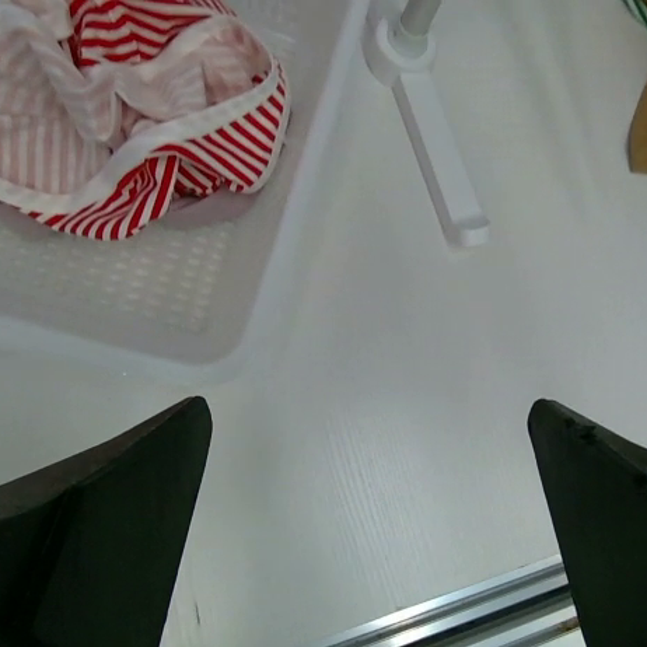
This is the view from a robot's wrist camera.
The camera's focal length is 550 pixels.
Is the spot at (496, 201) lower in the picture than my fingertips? no
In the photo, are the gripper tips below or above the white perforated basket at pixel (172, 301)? below
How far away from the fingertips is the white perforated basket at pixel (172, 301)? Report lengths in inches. 12 inches
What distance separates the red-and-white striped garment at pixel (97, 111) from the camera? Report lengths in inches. 12 inches
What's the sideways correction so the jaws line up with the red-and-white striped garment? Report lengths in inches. 6 inches to the left
